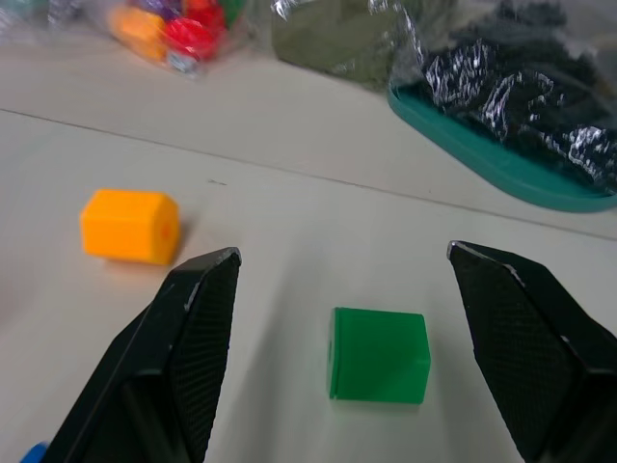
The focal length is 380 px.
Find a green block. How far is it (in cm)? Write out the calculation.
Position in the image: (378, 354)
Endpoints: (329, 352), (430, 361)
Apparent span = √((430 − 329)² + (361 − 352)²) = 101 px
Physical span ≈ 3.3 cm
Distance from the camera = focal length × physical span / apparent span = 380 × 3.3 / 101 = 12.4 cm
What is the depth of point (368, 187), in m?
0.240
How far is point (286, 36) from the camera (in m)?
0.334
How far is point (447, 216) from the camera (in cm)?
22.5
